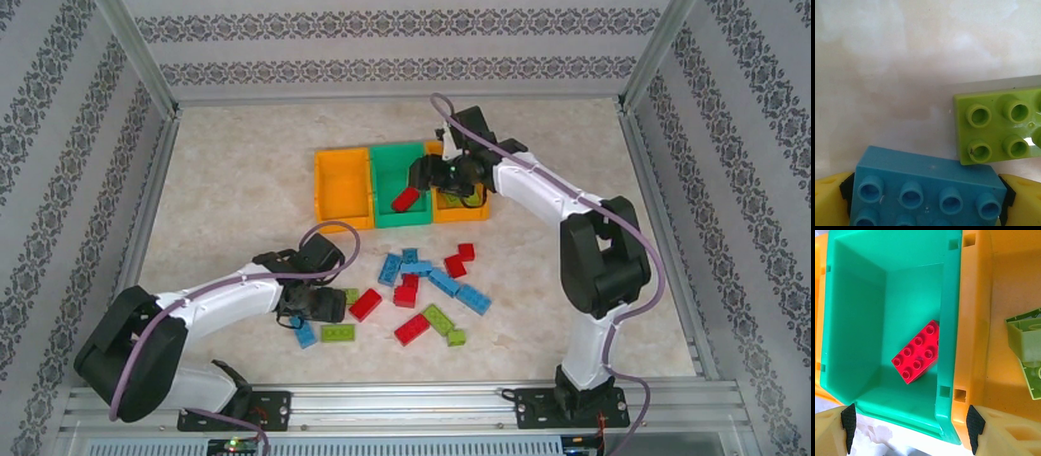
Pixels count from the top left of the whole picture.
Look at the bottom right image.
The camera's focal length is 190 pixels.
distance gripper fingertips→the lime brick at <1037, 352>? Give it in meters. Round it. Around 0.08 m.
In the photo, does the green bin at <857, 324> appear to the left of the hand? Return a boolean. True
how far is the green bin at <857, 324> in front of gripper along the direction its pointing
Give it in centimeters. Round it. Around 11 cm.
